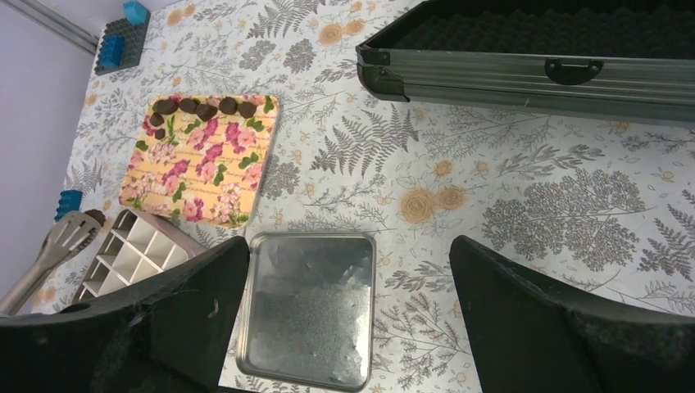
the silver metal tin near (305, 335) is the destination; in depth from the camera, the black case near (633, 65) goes farther
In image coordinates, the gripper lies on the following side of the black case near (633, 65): left.
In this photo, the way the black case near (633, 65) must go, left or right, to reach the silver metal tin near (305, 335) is left.
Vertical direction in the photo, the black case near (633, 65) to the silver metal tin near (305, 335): down.
